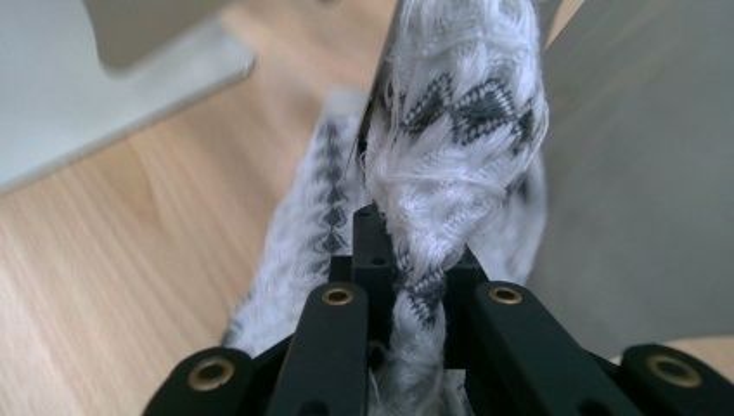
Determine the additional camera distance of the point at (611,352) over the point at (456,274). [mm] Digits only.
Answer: 56
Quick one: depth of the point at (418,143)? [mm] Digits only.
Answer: 81
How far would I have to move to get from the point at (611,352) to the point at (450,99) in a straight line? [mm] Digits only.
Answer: 117
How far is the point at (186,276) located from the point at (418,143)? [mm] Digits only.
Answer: 86
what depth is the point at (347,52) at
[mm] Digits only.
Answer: 185
